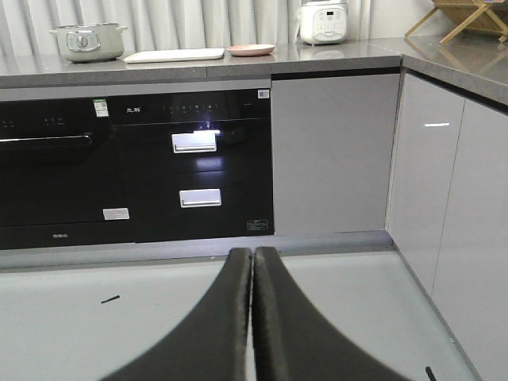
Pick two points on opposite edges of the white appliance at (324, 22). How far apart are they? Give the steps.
True size ~ 20.8 cm
Edges: (300, 22), (347, 22)
Size in pixels = 347 - 300 = 47 px
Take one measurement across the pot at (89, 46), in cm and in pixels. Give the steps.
True size ~ 13.6 cm
Edges: (88, 24), (90, 61)
Size in pixels = sqrt((90 - 88)**2 + (61 - 24)**2) = 37 px
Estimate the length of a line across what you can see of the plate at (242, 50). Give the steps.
True size ~ 17.8 cm
Edges: (227, 50), (272, 50)
Size in pixels = 272 - 227 = 45 px
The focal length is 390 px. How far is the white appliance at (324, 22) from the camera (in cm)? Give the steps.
Distance = focal length * true size / size in pixels = 390 * 20.8 / 47 = 172.6 cm
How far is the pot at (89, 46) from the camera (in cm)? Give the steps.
Distance = focal length * true size / size in pixels = 390 * 13.6 / 37 = 143.4 cm
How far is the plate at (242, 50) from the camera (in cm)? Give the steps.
Distance = focal length * true size / size in pixels = 390 * 17.8 / 45 = 154.3 cm
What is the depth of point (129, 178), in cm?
155.9
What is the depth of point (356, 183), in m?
1.588
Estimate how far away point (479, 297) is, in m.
0.988
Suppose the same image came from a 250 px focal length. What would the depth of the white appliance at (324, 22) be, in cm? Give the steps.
Distance = focal length * true size / size in pixels = 250 * 20.8 / 47 = 110.6 cm
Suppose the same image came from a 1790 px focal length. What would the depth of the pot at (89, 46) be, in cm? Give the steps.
Distance = focal length * true size / size in pixels = 1790 * 13.6 / 37 = 657.9 cm
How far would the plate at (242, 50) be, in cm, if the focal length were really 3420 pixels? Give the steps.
Distance = focal length * true size / size in pixels = 3420 * 17.8 / 45 = 1352.8 cm
